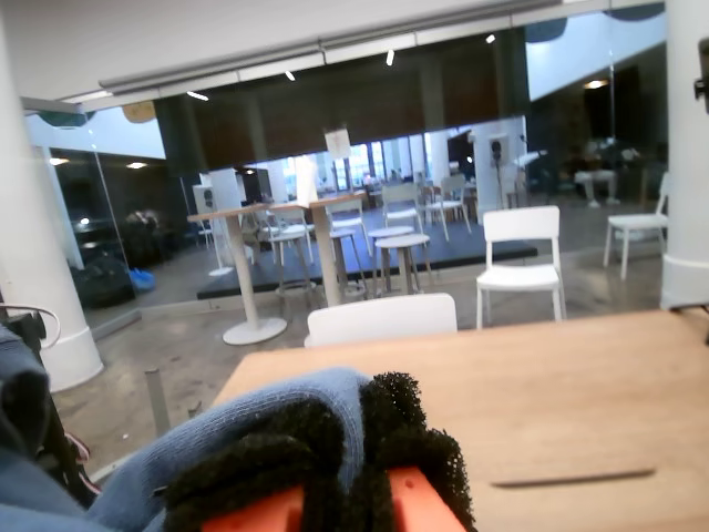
| pixel column 298, row 18 depth from viewpoint | 8.6 feet |
| nearer the camera, pixel column 698, row 406 or pixel column 69, row 194 | Pixel column 698, row 406 |
| distance camera to pixel column 379, row 69 | 9.3 feet |
